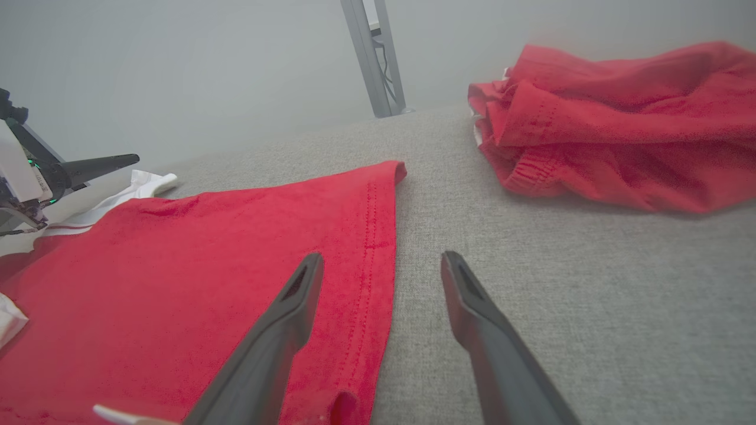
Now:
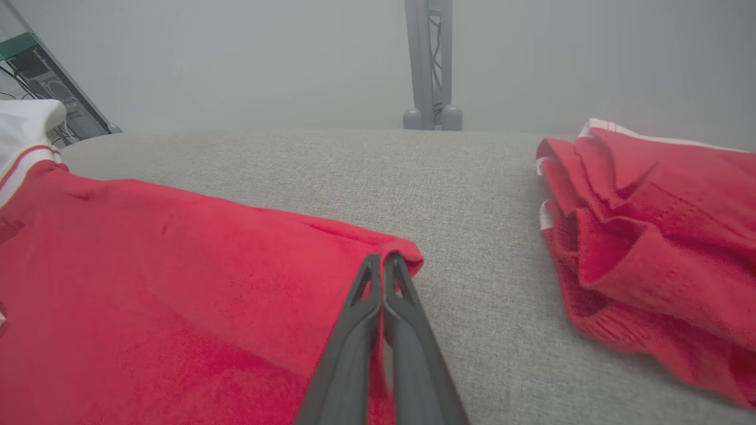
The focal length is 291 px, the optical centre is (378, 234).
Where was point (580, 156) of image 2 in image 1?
[493, 84]
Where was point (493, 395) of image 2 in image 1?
[455, 248]
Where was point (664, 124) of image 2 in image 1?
hidden
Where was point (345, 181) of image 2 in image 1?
[319, 157]
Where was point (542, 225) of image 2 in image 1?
[478, 143]
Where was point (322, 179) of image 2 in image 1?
[300, 160]
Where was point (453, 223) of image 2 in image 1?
[411, 160]
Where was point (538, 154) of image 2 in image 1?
[469, 96]
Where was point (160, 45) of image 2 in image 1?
[137, 103]
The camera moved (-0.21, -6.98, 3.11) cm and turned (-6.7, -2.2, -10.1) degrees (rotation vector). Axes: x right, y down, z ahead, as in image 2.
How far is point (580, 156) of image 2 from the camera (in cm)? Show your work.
Match in image 1: (493, 84)
Lens distortion: small
Without the rotation = (493, 84) rotated by (6.7, 2.2, 10.1) degrees = (544, 61)
Shift in y = 61 − 156 = -95 px
Pixels from centre = 61 − 234 = -173 px
Depth = (focal length × move down − pixels from centre × move ahead) / shift = (291 × (-6.98) − (-173) × 3.11) / (-95) = (-2031.18 − (-538.03)) / (-95) = -1493.15 / (-95) = 15.7 cm
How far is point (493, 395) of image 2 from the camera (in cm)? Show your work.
Match in image 1: (455, 248)
Lens distortion: small
Without the rotation = (455, 248) rotated by (6.7, 2.2, 10.1) degrees = (466, 228)
Shift in y = 228 − 395 = -167 px
Pixels from centre = 228 − 234 = -6 px
Depth = (focal length × move down − pixels from centre × move ahead) / shift = (291 × (-6.98) − (-6) × 3.11) / (-167) = (-2031.18 − (-18.66)) / (-167) = -2012.52 / (-167) = 12.1 cm
